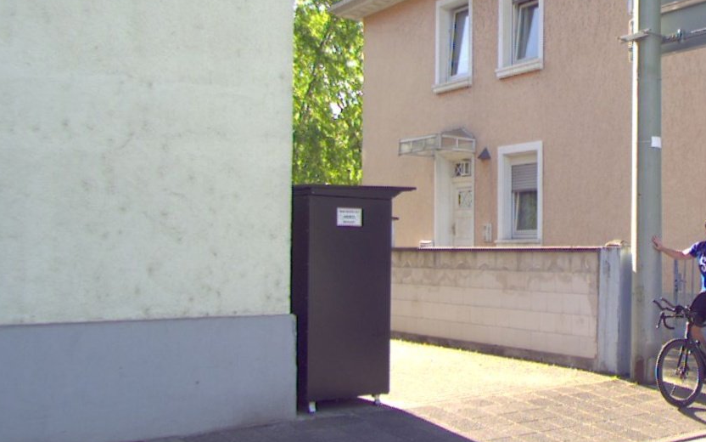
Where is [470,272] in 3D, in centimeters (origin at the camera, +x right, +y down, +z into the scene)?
(170, 71, 1197)

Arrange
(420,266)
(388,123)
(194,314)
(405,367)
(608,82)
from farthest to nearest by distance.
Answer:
(388,123) → (608,82) → (420,266) → (405,367) → (194,314)

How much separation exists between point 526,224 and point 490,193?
96cm

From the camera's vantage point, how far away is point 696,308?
8058mm

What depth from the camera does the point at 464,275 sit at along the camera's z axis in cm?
1209

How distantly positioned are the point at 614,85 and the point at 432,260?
454cm

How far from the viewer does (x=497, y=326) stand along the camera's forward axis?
449 inches

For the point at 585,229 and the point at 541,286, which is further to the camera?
the point at 585,229

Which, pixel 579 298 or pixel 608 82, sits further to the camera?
pixel 608 82

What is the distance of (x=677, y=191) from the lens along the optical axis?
12.9 metres

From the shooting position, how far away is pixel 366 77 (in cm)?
2137

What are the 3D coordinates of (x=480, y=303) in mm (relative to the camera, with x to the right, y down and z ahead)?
(1818, 1117, 11770)

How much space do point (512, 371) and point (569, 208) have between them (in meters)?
6.11

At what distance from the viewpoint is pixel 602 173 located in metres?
14.3

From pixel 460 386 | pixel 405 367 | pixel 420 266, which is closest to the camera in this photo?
pixel 460 386

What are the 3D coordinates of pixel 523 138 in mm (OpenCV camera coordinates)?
(3319, -1554, 16109)

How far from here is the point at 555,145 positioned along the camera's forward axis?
50.4 feet

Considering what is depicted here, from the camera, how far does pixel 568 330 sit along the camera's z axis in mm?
10193

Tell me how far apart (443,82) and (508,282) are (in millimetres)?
8014

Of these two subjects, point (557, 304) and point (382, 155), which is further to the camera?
point (382, 155)

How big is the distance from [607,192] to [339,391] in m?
8.22

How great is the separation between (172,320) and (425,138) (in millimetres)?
11087

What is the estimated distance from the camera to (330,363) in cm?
756
